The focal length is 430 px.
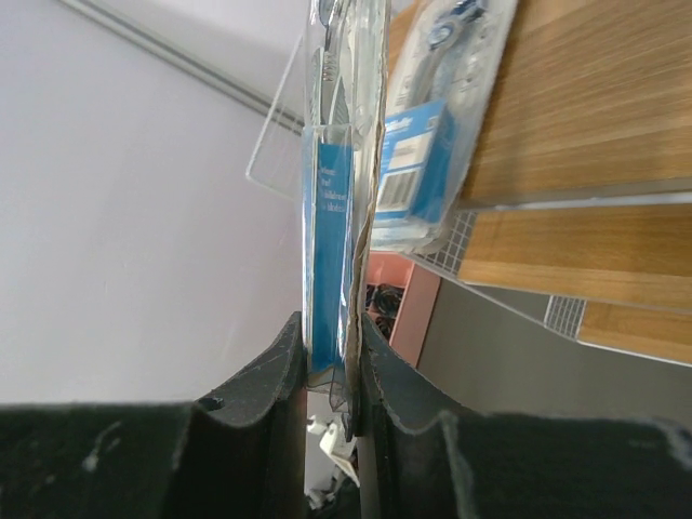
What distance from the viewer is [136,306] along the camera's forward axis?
2.449 feet

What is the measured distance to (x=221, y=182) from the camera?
2.659ft

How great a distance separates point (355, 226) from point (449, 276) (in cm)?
33.9

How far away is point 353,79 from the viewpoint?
4.15 inches

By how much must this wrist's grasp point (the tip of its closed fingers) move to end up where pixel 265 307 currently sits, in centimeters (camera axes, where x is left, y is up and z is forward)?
(16.1, -7.1, 71.9)

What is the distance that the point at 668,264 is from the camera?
27.4cm

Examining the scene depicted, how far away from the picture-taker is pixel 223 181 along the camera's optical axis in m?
0.81

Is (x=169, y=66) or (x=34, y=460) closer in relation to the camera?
(x=34, y=460)

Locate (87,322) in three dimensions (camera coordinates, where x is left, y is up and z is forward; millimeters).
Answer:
(437, -101, 709)

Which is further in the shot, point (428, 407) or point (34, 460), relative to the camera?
point (428, 407)

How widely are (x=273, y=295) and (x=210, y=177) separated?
263mm

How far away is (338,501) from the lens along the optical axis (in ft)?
1.65

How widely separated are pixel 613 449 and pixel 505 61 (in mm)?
238

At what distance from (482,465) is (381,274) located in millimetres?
850

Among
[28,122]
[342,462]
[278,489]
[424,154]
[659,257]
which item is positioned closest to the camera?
[278,489]

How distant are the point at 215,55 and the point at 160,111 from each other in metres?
0.14

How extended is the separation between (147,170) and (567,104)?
0.73m

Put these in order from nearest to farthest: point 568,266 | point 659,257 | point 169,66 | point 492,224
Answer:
point 659,257 → point 568,266 → point 492,224 → point 169,66

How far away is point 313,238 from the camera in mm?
107

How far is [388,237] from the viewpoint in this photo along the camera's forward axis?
0.23m

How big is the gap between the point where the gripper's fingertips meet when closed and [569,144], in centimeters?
12.0

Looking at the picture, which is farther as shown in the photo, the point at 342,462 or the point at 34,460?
the point at 342,462

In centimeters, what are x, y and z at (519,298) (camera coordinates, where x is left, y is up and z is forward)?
(-26.8, -5.5, 65.3)

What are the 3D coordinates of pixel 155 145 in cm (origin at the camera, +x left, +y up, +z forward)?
(34.0, 21.0, 75.0)

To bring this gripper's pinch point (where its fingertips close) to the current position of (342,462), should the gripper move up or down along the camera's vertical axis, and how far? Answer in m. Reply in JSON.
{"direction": "down", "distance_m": 0.207}

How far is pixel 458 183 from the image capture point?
21.4cm

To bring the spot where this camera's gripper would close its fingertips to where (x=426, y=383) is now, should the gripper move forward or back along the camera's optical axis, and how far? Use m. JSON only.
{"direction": "back", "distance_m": 0.063}
